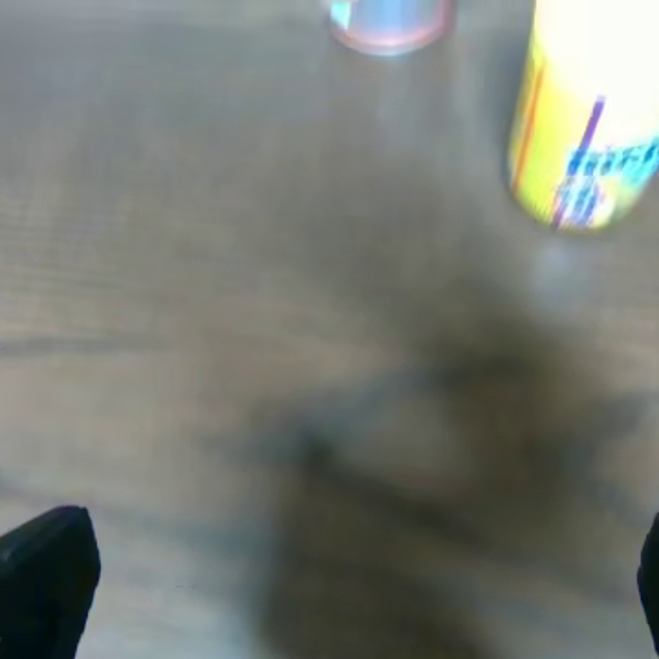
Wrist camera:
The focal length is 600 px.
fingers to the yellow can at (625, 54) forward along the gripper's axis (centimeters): 11
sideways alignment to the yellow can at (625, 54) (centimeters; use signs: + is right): 7
